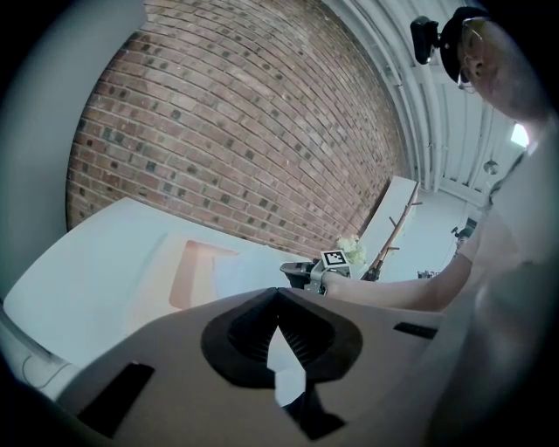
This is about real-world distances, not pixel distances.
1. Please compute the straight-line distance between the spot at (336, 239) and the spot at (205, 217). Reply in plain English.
Straight-line distance, the spot at (336, 239) to the spot at (205, 217): 1098 millimeters.
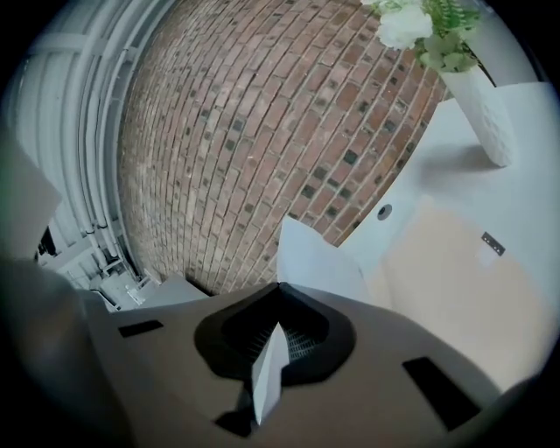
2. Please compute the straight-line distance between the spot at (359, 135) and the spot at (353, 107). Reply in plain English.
Straight-line distance, the spot at (359, 135) to the spot at (353, 107): 98 millimeters.
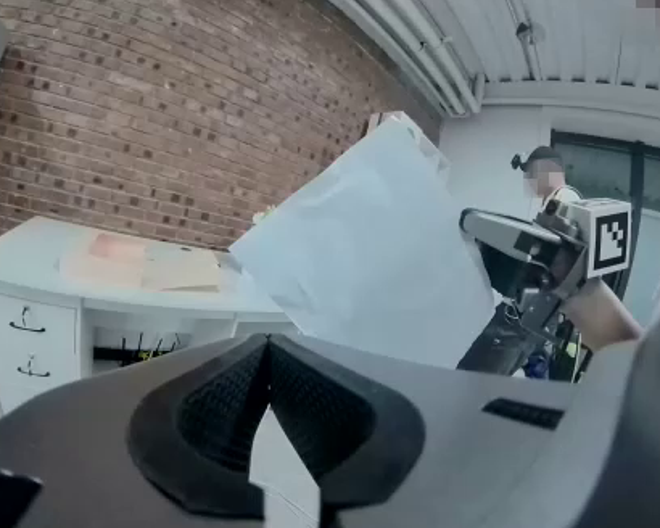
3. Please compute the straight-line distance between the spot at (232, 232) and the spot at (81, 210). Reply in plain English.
Straight-line distance, the spot at (232, 232) to the spot at (81, 210): 796 millimeters.
